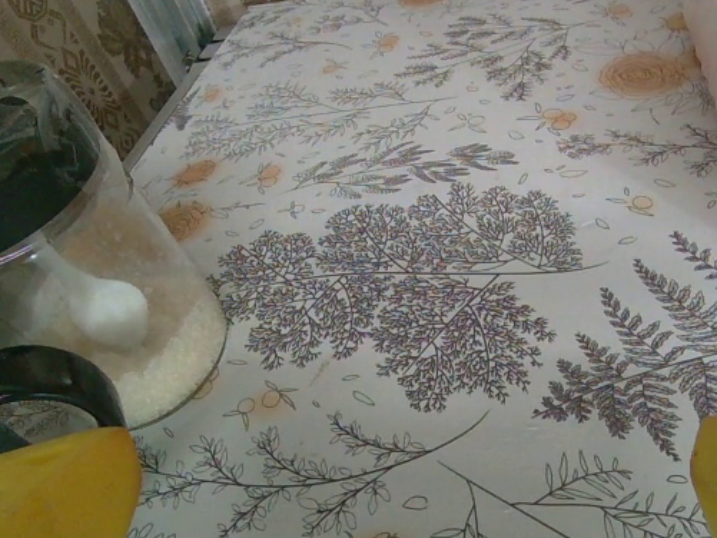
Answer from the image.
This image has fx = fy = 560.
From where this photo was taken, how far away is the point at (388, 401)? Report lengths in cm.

approximately 18.5 cm

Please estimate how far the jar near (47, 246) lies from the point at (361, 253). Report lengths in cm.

approximately 11.5 cm

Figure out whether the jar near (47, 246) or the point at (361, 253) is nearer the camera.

the jar near (47, 246)

